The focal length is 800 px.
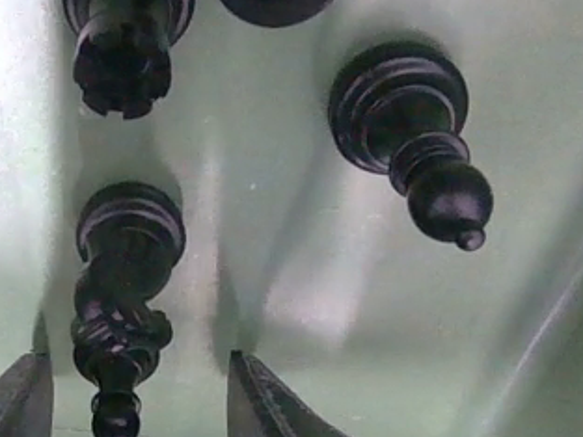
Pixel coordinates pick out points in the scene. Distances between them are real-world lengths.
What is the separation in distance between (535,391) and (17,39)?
0.114 metres

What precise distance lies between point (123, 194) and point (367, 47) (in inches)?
1.66

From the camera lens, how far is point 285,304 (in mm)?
146

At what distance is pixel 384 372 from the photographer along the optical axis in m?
0.159

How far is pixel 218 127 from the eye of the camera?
4.87 inches

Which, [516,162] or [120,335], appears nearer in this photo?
[120,335]

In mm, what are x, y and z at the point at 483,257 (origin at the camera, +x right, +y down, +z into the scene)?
(32, 7, 146)

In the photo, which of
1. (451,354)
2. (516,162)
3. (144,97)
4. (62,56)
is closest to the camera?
(144,97)

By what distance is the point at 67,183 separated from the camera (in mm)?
125

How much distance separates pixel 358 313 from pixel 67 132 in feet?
0.204

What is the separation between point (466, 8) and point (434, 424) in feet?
0.288

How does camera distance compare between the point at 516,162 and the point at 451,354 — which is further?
the point at 451,354

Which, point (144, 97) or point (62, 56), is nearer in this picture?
point (144, 97)

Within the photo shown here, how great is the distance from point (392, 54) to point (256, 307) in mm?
51

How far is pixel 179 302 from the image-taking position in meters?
0.142

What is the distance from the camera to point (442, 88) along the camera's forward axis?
0.119 metres

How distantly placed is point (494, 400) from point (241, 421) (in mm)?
64

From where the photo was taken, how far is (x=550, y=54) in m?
0.125

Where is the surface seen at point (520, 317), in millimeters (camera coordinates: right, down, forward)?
(41, 18, 155)

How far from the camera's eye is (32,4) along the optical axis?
108mm

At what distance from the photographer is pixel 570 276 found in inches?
5.87

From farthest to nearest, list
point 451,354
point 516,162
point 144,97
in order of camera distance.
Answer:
point 451,354, point 516,162, point 144,97

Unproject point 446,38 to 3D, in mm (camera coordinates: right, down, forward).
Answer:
(21, -25, 121)
